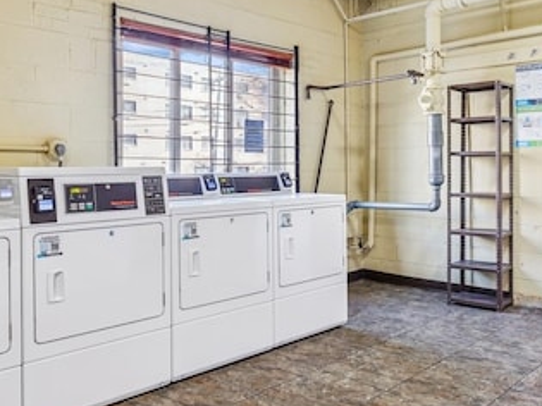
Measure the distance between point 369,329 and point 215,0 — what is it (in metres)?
2.76

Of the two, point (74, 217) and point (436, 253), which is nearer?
point (74, 217)

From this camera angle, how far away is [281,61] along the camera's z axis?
4.85m

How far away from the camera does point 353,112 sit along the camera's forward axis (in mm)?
5458

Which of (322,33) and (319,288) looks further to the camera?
(322,33)

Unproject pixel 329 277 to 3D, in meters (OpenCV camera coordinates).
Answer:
(0.44, 0.54, 3.99)

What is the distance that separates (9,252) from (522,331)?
3.20m

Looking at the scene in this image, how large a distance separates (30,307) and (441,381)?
6.85 feet

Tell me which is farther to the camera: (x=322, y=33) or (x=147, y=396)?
(x=322, y=33)

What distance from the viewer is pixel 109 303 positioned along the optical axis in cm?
289

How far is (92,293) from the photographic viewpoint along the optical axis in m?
2.84

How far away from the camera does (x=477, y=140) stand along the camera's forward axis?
462 cm

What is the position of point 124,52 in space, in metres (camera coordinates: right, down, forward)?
(-0.98, -1.04, 3.92)

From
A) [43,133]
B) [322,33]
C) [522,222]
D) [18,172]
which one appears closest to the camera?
[18,172]

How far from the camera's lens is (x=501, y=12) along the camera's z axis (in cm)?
436

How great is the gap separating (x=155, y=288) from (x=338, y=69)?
3122 mm

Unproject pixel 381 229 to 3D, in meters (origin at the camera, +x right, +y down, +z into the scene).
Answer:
(1.12, 0.27, 5.47)

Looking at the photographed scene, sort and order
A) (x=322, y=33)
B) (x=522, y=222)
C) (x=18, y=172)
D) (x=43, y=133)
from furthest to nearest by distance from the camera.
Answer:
(x=322, y=33)
(x=522, y=222)
(x=43, y=133)
(x=18, y=172)

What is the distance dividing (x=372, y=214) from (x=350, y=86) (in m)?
1.28

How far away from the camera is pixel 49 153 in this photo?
3.57 meters

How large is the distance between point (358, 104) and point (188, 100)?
196cm

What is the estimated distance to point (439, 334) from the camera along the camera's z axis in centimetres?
375

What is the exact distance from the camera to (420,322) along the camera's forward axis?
405cm
